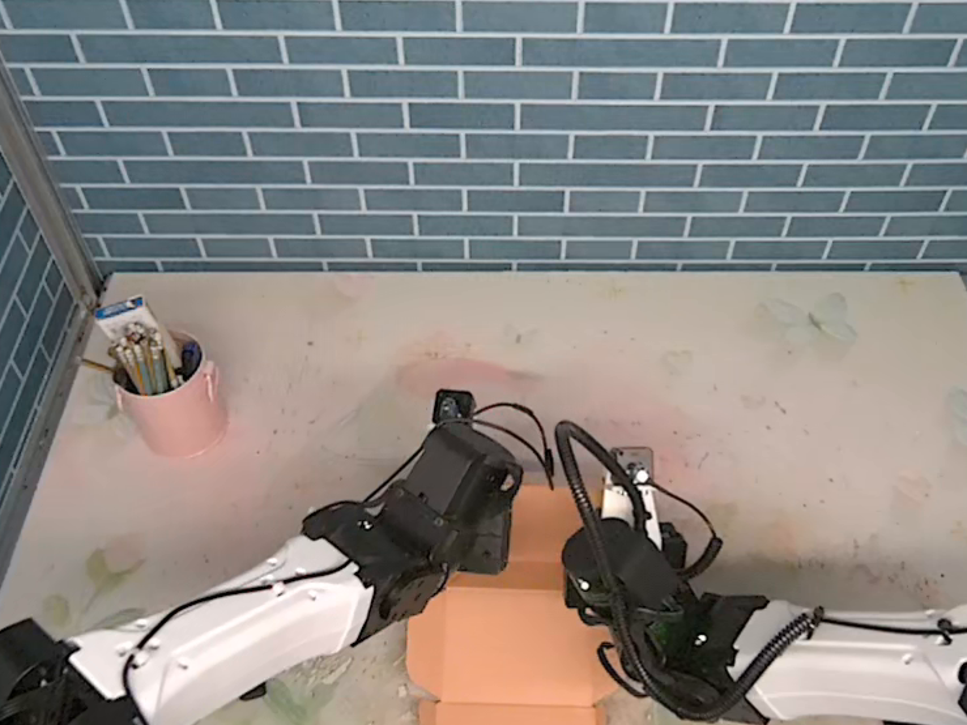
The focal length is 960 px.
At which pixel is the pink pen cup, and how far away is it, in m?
(190, 418), 1.042 m
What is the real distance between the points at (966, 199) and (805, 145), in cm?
23.5
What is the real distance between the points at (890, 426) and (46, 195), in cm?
101.9
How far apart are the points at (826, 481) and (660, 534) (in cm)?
32.9
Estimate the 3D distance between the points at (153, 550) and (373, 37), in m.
0.58
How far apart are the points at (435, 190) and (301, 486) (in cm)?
38.8
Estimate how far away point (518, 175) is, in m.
1.15
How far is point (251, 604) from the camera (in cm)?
53.8
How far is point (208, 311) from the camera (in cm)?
122.2
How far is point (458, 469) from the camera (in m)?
0.66
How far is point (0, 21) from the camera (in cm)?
99.2
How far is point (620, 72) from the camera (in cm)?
104.1
